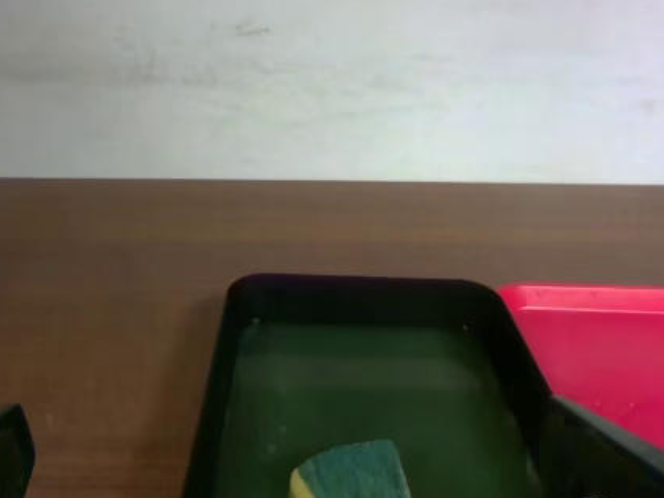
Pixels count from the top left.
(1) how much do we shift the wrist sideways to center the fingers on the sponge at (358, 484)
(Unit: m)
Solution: right: 0.033 m
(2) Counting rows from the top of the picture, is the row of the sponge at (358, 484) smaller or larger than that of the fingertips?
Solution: larger
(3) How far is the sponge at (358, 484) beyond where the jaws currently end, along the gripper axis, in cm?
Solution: around 9.5 cm
